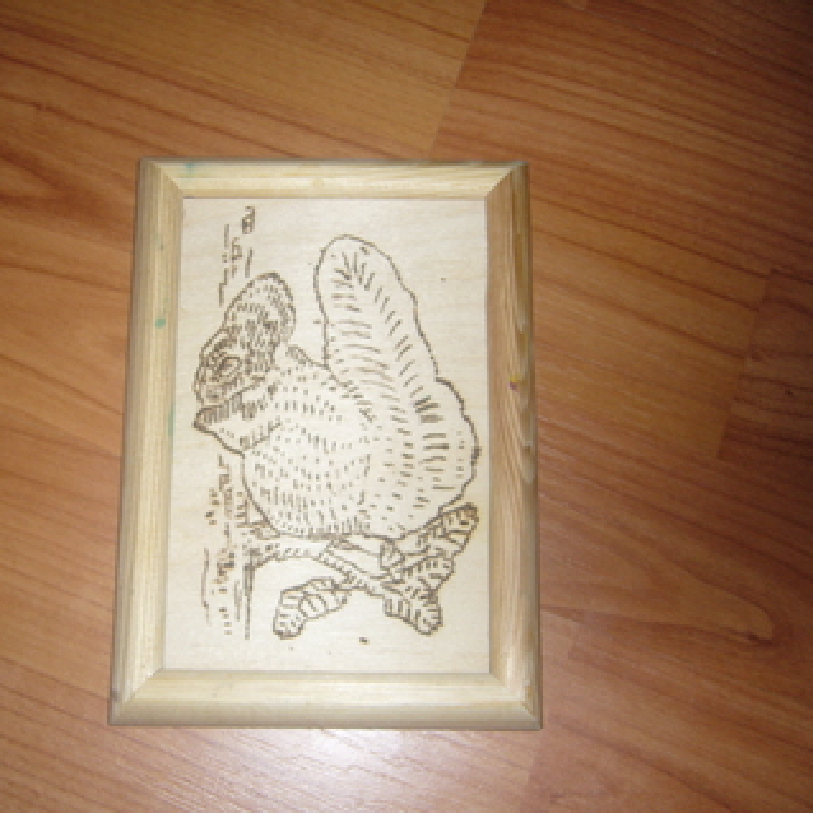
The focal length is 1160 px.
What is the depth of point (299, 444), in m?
0.380
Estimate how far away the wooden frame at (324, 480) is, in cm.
38.8
